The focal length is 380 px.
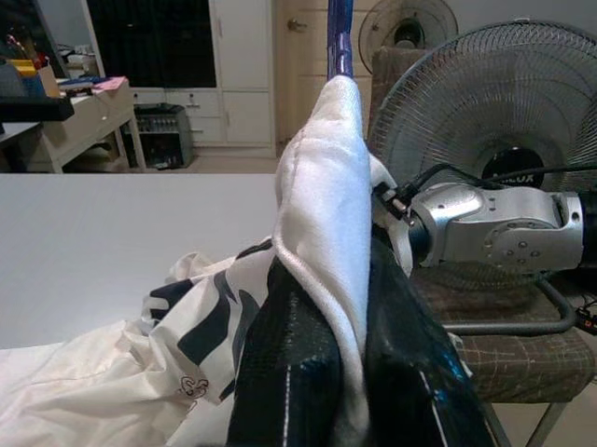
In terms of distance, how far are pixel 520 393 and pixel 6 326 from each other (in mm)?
850

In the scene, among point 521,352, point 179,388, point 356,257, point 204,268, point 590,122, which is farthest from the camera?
point 521,352

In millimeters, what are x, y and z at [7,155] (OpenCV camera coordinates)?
(-735, -176, 932)

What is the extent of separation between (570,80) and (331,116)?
23.50 inches

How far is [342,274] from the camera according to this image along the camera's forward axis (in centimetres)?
6.3

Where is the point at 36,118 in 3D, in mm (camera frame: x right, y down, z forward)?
(-676, -273, 950)

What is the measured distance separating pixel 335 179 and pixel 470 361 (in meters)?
0.783

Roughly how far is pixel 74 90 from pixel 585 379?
1.470 metres

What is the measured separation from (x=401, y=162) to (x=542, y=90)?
0.228m

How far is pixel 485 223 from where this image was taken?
27.4 cm

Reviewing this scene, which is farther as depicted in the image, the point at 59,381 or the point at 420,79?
the point at 420,79

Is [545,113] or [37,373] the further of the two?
[545,113]

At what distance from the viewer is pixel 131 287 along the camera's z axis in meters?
0.421

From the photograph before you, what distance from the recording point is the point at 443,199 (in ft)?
0.949

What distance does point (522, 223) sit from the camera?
0.269 m

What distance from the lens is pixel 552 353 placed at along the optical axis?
72.3 centimetres

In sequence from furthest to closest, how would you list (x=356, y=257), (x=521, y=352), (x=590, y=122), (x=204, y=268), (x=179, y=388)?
(x=521, y=352) > (x=590, y=122) > (x=204, y=268) > (x=179, y=388) > (x=356, y=257)

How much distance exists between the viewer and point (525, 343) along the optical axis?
0.746 metres

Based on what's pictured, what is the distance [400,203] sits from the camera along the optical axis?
270 mm

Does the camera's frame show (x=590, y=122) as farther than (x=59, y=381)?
Yes

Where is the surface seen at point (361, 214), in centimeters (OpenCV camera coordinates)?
(1.2, -0.2, 7.4)

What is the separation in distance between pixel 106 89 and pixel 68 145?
0.283 metres

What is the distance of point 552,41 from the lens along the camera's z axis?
51.5cm
